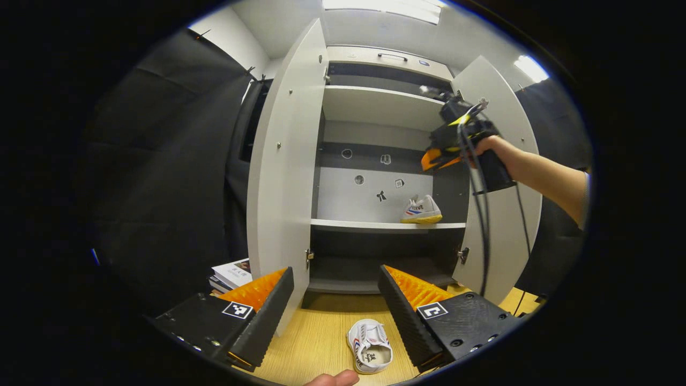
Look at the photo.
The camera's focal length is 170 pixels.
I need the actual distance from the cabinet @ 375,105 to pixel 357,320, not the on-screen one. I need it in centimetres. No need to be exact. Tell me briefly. Approximately 78 cm.
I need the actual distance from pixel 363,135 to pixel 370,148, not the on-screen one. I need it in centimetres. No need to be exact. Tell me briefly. Approximately 7 cm.
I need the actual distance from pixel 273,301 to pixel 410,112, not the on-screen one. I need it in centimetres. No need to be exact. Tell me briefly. Approximately 67 cm.
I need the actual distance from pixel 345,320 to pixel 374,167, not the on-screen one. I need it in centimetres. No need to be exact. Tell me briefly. Approximately 63 cm.
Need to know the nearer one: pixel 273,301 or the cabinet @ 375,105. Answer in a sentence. I'd say pixel 273,301.
